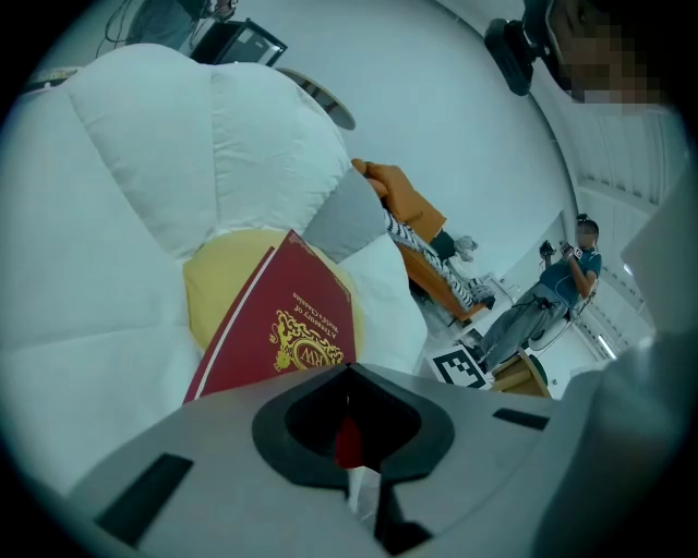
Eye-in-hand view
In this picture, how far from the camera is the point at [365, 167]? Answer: Roughly 108.2 cm
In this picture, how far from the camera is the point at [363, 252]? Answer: Roughly 52.4 cm
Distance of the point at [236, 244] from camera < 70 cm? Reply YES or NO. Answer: YES
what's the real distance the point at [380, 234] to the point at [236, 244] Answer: Roughly 46.1 cm
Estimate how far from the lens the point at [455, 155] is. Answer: Roughly 122.6 cm
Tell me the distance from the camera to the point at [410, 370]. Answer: Roughly 35.4 cm
